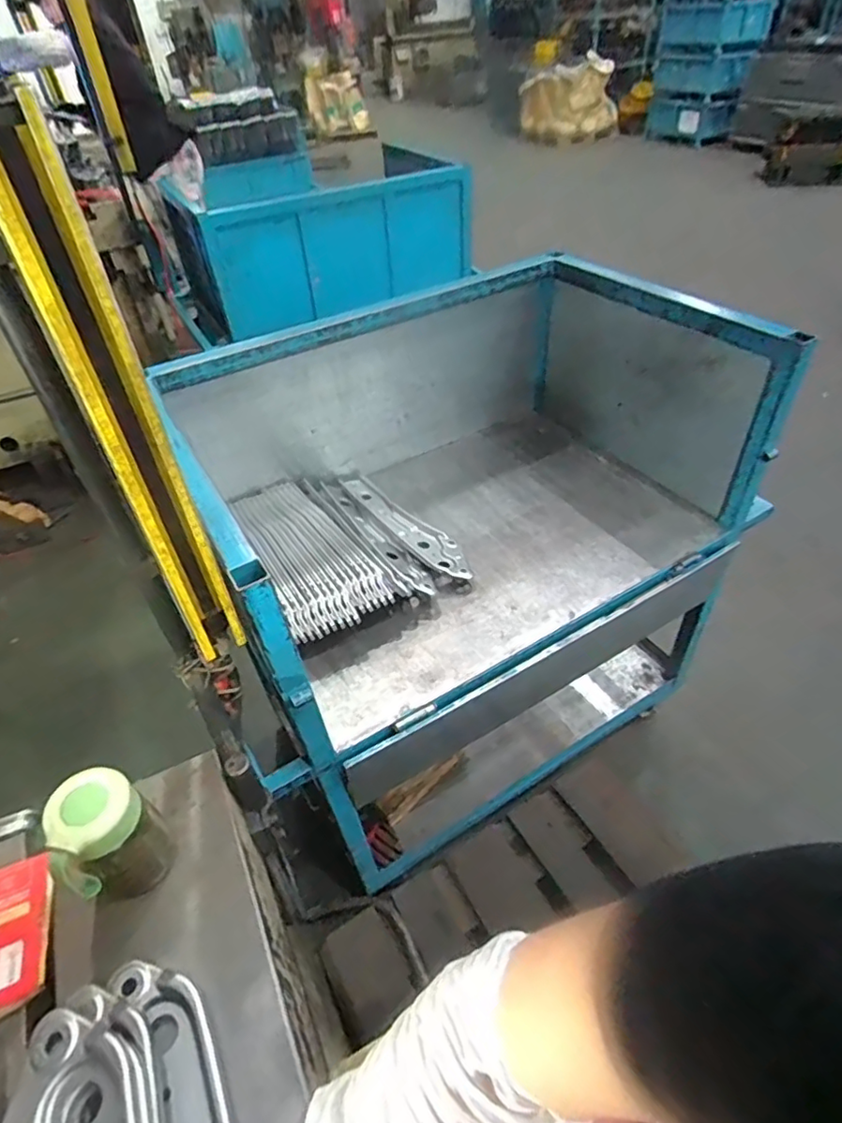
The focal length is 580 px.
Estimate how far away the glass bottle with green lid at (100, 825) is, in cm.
50.5
